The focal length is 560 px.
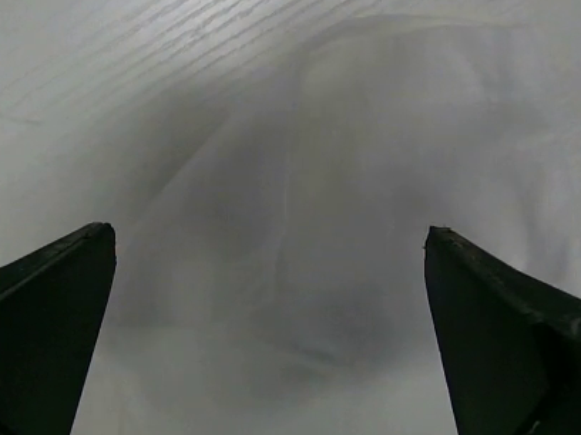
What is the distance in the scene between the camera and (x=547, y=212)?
0.649 ft

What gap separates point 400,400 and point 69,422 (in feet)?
0.455

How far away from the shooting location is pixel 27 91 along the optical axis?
18.5 cm

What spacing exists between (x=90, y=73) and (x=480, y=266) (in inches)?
5.48

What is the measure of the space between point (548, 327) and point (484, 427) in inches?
1.29

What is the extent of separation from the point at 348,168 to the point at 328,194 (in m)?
0.011

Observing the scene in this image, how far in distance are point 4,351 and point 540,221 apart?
0.567 ft

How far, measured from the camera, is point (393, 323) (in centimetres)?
21.4

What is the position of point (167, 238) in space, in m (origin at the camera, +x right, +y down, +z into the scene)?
(-0.044, 0.007, 0.203)

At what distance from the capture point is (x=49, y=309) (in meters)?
0.111

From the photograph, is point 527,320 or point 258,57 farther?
point 258,57

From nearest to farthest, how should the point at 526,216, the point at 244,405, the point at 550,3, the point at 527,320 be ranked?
the point at 527,320
the point at 550,3
the point at 526,216
the point at 244,405

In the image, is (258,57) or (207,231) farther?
(207,231)

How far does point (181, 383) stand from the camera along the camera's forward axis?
22.4 cm

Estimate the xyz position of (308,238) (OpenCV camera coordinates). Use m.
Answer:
(0.006, 0.007, 0.202)

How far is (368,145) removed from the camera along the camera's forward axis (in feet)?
0.625

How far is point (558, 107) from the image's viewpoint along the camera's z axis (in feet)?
0.609

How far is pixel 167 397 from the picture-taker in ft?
0.742

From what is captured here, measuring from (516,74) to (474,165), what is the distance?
3.3cm

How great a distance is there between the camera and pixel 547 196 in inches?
7.72

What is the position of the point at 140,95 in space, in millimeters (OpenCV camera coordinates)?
(-51, -41, 186)

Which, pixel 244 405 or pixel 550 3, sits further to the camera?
pixel 244 405

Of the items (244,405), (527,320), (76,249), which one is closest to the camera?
(527,320)
